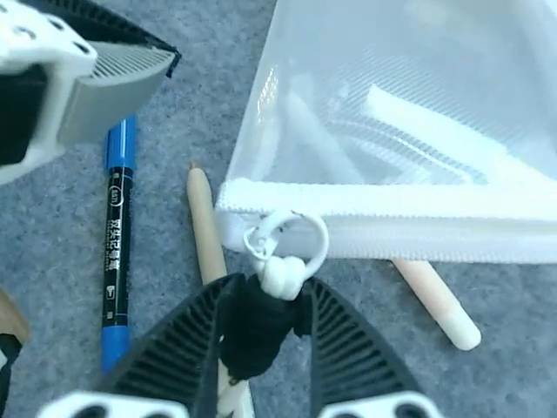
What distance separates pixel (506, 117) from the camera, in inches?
8 inches
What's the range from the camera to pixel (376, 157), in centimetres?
18 centimetres
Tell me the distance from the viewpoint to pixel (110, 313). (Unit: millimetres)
160 millimetres
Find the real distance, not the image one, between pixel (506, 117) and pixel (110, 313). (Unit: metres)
0.20 metres
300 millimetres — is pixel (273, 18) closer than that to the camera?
yes
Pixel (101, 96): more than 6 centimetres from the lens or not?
yes
